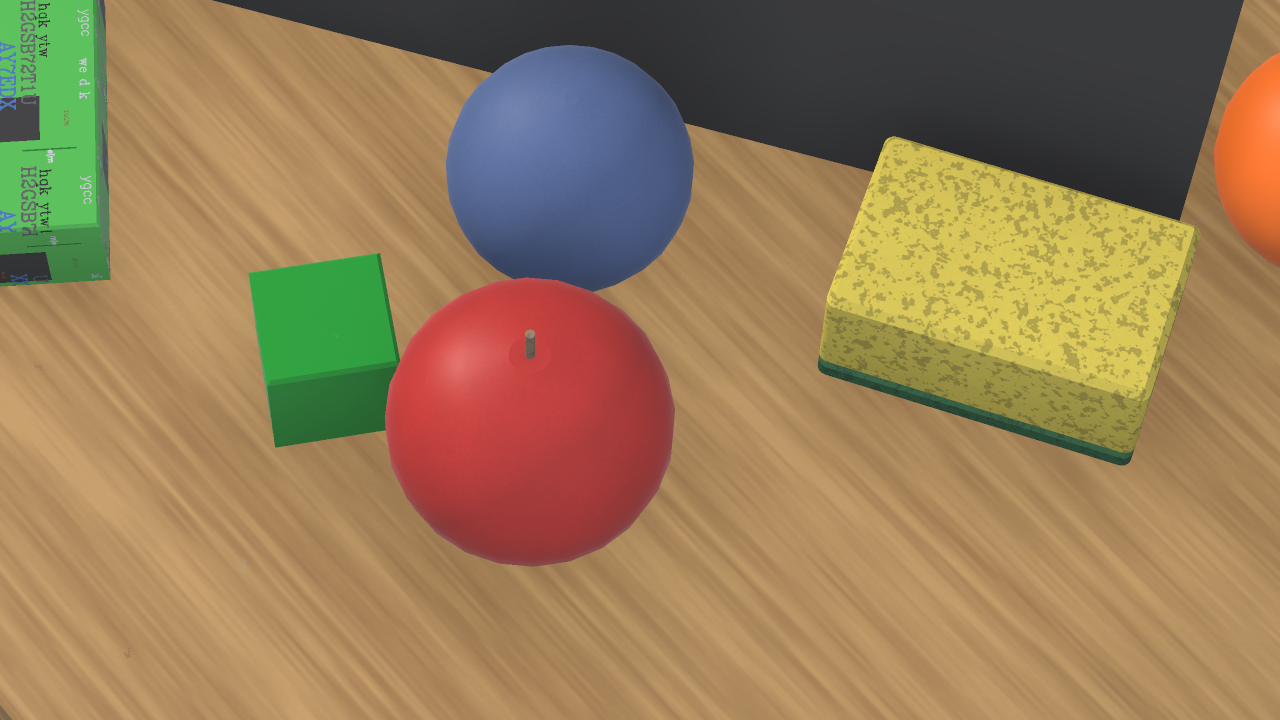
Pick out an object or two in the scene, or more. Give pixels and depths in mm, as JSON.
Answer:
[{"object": "cube", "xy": [325, 347], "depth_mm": 924}]

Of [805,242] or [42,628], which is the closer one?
[42,628]

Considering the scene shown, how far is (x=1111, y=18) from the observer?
0.908m

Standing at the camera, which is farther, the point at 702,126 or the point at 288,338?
the point at 702,126

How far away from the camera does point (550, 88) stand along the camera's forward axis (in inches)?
36.60

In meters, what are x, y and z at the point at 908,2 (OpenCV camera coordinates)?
(0.070, -0.093, 0.927)

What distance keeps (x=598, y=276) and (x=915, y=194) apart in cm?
8.8

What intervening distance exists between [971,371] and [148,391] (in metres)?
0.221

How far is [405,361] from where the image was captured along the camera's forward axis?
903 mm

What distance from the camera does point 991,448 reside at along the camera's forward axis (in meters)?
0.954

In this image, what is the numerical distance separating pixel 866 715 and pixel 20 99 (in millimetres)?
285

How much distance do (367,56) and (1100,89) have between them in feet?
0.704

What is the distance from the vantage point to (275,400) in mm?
926

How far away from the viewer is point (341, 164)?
99.5cm

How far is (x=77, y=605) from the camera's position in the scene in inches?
36.38

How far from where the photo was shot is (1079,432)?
0.944 m

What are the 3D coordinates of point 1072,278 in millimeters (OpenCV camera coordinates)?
(114, -22, 937)
